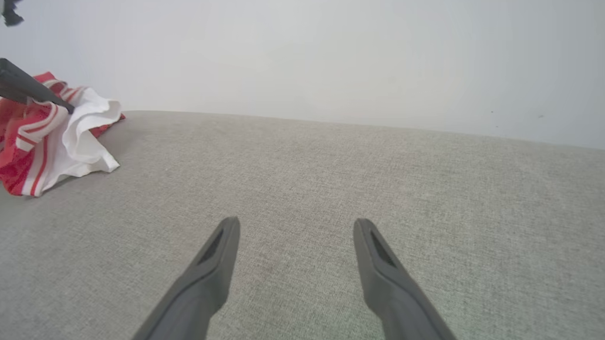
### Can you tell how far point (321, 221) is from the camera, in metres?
0.199 m.

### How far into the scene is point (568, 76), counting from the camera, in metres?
0.407 m.

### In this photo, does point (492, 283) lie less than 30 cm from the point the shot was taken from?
Yes.

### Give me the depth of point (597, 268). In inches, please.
6.0 in.

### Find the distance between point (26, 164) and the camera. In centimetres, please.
30.0 cm.

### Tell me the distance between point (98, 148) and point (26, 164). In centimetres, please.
8.2 cm.

